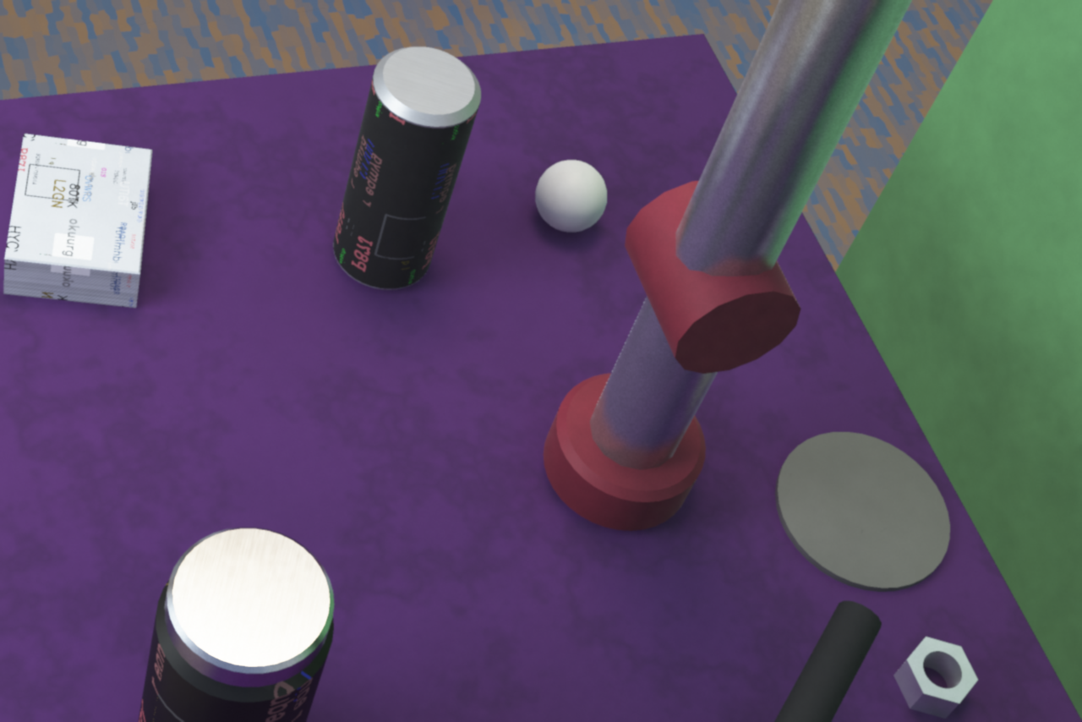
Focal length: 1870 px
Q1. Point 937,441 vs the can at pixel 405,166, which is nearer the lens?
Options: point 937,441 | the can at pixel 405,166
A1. the can at pixel 405,166

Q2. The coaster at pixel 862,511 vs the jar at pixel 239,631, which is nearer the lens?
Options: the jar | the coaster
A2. the jar

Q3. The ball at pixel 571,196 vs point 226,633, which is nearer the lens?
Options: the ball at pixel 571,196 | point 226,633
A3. point 226,633

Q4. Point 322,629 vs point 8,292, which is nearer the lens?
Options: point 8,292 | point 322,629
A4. point 322,629

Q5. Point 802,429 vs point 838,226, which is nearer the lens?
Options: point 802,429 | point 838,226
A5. point 802,429

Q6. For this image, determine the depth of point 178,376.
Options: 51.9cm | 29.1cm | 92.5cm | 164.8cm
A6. 92.5cm

